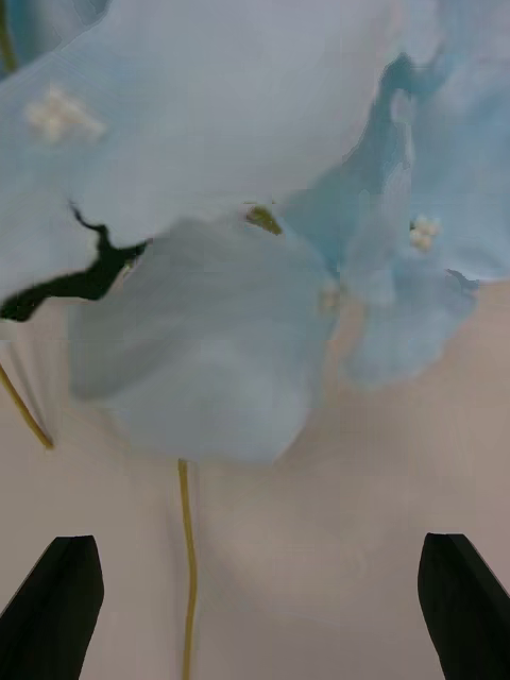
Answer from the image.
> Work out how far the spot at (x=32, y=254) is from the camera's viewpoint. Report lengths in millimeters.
133 mm.
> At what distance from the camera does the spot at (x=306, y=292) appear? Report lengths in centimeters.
13.5 cm.
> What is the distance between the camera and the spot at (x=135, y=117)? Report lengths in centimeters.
11.9 cm.
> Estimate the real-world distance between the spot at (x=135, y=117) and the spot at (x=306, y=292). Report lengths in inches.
2.9 in.
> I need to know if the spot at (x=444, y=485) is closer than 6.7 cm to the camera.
No.
